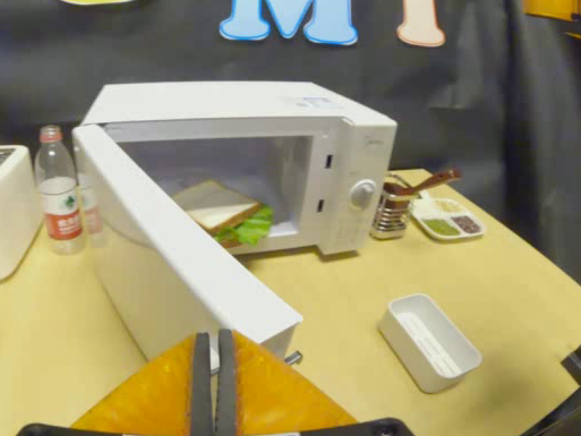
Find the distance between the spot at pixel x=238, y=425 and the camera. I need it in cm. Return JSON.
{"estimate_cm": 8.4}

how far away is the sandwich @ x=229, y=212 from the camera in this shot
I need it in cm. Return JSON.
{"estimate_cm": 60.4}

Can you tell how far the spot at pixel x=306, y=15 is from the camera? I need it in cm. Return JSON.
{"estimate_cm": 78.2}

